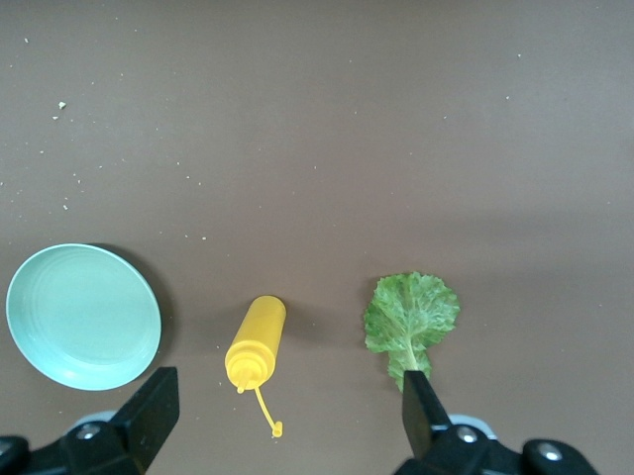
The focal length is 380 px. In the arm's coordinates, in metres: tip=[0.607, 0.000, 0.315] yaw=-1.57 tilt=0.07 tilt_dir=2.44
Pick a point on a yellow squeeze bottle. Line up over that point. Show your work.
Yellow squeeze bottle: pixel (252, 353)
Going straight down, the gripper lands at: (320, 243)
Error right in the image: about -0.058 m
Error up in the image: about -0.075 m
Image right, in the arm's axes = (cos(yaw), sin(yaw)) = (cos(-1.57), sin(-1.57)) = (0.001, -1.000)
Image up, in the arm's axes = (-sin(yaw), cos(yaw)) = (1.000, 0.001)
Move = error right * image right + error up * image up = -0.058 * (0.001, -1.000) + (-0.075) * (1.000, 0.001) = (-0.075, 0.058) m
New position = tip + move = (0.607, 0.000) + (-0.075, 0.058) = (0.532, 0.058) m
Distance to move = sqrt((-0.075)^2 + 0.058^2) = 0.095 m
Already lined up (within 0.02 m)? 0.095 >= 0.02, so no
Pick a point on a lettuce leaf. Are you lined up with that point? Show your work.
Lettuce leaf: pixel (412, 311)
Going straight down, the gripper lands at: (320, 243)
Error right in the image: about 0.113 m
Error up in the image: about -0.080 m
Image right, in the arm's axes = (cos(yaw), sin(yaw)) = (cos(-1.57), sin(-1.57)) = (0.001, -1.000)
Image up, in the arm's axes = (-sin(yaw), cos(yaw)) = (1.000, 0.001)
Move = error right * image right + error up * image up = 0.113 * (0.001, -1.000) + (-0.080) * (1.000, 0.001) = (-0.080, -0.113) m
New position = tip + move = (0.607, 0.000) + (-0.080, -0.113) = (0.527, -0.113) m
Distance to move = sqrt((-0.080)^2 + (-0.113)^2) = 0.138 m
Lined up (within 0.02 m)? 0.138 >= 0.02, so no
